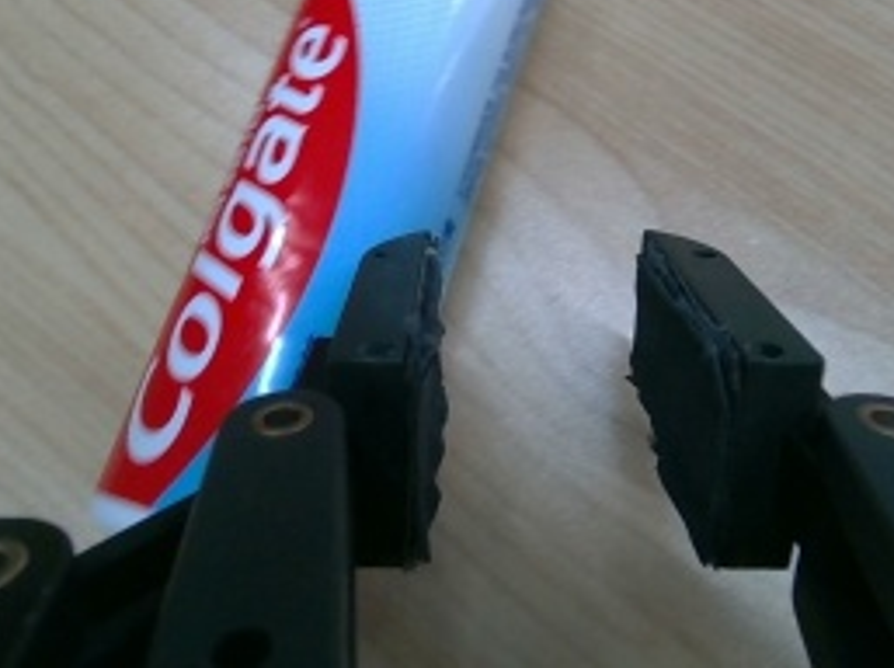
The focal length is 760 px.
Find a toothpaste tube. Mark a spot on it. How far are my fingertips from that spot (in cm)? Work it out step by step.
Where the fingertips would meet: at (531, 294), depth ~ 11.2 cm
Toothpaste tube: at (366, 144), depth ~ 12.0 cm
Ahead = object depth - fingertip depth = 12.0 - 11.2 = 0.8 cm
Right of the fingertips ~ -2.5 cm
Down from the fingertips ~ -2.3 cm
Straight-line distance = sqrt(ahead**2 + right**2 + down**2) = sqrt(0.8**2 + (-2.5)**2 + (-2.3)**2) = 3.5 cm
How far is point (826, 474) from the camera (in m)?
0.067
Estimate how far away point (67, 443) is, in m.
0.136
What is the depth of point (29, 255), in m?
0.151
